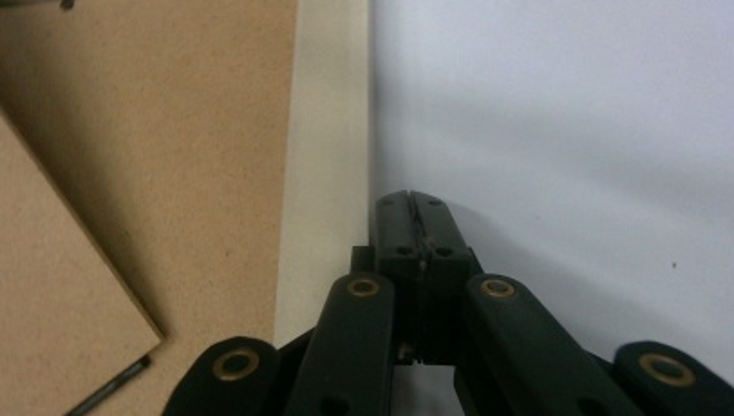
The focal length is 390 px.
- Please identify which of the surface at 120,266 and the surface at 555,29 is nearest the camera.
= surface at 555,29
- Let me know the depth of the surface at 662,89. Give it in mm. Digits only.
= 121
- Estimate depth: the surface at 423,13. Give it in mm. Digits only.
= 143
- Tell me how far into the scene the surface at 693,113 sits, measured from the camera. Give it in mm. Digits only.
= 118
- what's the real distance the surface at 165,337 to the surface at 317,355
Give it in mm. Digits only.
= 105
- Given 310 millimetres, is the surface at 165,337 nearer the camera than that? Yes or no?
= yes
